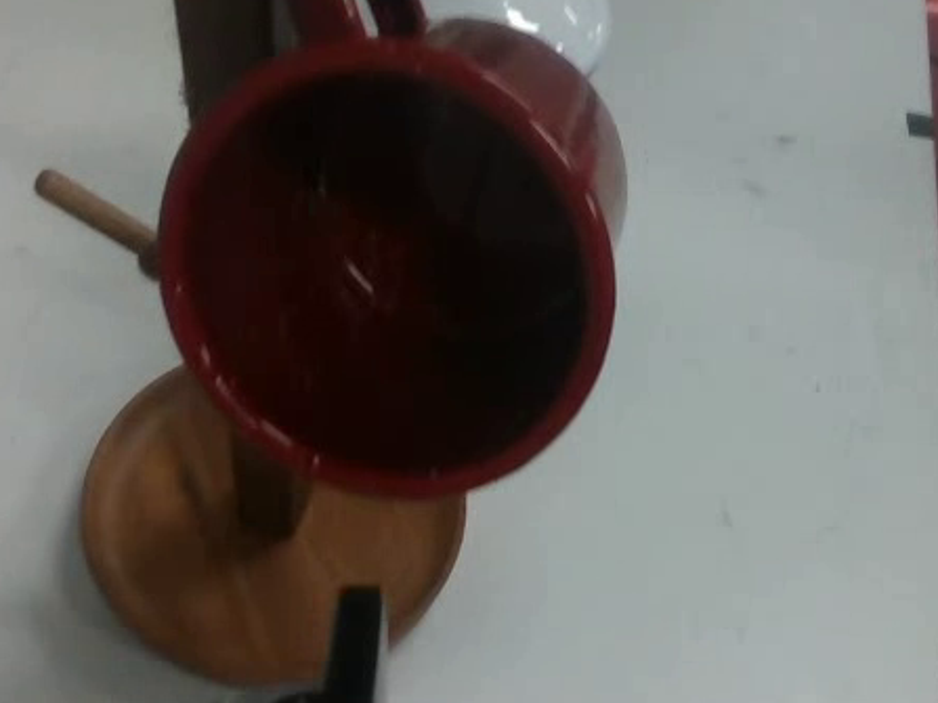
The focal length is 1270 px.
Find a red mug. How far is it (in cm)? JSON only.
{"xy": [393, 215], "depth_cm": 34.0}
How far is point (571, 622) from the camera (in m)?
0.498
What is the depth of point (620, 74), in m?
0.685
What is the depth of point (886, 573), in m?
0.520
